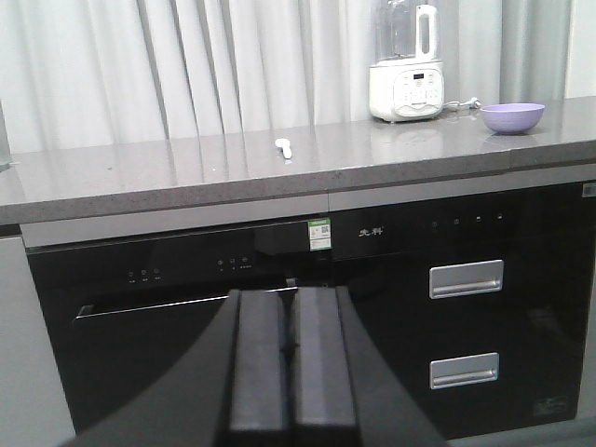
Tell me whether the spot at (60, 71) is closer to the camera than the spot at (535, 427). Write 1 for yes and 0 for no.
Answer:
0
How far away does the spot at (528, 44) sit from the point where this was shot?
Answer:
1523 millimetres
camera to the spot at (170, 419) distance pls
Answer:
66 millimetres
